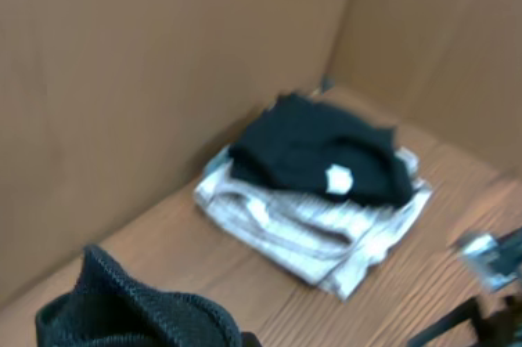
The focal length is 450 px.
In this image, is the black garment at 305,136 narrower than 100 mm?
A. No
B. Yes
A
